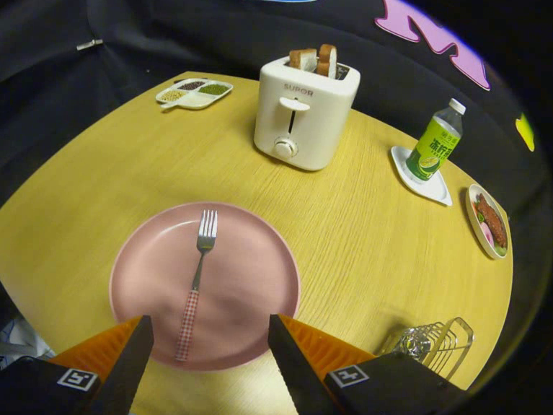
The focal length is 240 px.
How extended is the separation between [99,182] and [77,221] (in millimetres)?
85

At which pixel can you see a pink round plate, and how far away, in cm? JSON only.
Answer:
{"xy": [243, 264], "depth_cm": 24.8}

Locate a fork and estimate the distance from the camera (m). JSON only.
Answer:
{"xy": [195, 286], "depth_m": 0.220}

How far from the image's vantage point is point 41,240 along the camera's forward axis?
0.691 feet

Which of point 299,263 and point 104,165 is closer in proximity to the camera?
point 299,263

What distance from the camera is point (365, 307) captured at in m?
0.25

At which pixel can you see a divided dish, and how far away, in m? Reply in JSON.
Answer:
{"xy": [193, 92], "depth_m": 0.497}

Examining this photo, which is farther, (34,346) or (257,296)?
(34,346)

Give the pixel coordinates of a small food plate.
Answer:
(489, 221)

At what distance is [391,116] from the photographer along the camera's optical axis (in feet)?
1.90

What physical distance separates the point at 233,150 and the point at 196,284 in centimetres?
25.6

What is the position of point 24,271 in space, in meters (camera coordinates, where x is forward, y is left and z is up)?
(0.174, 0.345, -0.096)

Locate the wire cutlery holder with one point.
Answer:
(440, 343)

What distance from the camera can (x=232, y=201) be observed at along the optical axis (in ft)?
1.02

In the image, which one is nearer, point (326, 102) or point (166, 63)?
point (326, 102)

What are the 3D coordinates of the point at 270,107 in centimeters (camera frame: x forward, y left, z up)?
(29.9, 0.0, 15.7)

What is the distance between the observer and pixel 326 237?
11.80 inches

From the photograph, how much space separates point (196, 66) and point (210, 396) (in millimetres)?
974

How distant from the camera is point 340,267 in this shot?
0.28 m

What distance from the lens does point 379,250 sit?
0.30 meters

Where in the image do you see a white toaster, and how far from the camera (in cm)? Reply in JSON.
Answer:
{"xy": [303, 117], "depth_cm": 28.9}

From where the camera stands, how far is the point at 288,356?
9.9 centimetres

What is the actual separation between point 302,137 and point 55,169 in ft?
1.46
